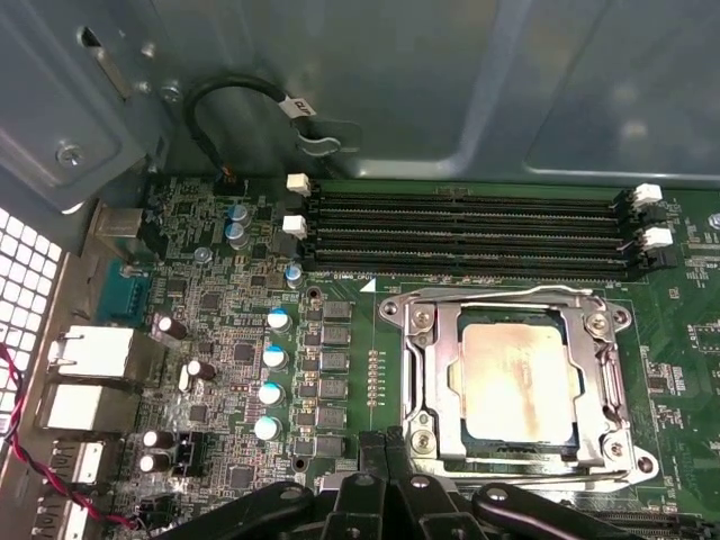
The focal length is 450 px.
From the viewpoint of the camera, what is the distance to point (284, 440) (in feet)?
0.546

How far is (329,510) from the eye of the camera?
10.3cm

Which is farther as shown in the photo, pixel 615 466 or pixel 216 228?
pixel 216 228

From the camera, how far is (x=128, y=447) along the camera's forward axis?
6.47 inches

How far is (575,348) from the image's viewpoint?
0.559 ft

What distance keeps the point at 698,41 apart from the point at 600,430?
13.1cm

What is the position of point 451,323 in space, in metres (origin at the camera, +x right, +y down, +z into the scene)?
(0.037, 0.019, 0.175)

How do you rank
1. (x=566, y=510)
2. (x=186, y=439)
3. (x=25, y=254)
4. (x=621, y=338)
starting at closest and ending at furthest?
(x=566, y=510) → (x=25, y=254) → (x=186, y=439) → (x=621, y=338)

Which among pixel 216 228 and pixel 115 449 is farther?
pixel 216 228

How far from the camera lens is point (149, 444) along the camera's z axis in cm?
15.5

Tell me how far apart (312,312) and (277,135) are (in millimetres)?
74

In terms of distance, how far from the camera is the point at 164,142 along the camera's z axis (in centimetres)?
16.7

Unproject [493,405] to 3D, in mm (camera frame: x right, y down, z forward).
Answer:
(50, 48, 163)

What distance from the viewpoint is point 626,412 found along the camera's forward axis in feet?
0.533

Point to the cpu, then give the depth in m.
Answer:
[520,379], 0.165 m

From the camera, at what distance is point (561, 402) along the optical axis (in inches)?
6.39

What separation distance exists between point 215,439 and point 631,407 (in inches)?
6.25

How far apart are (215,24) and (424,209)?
0.108m
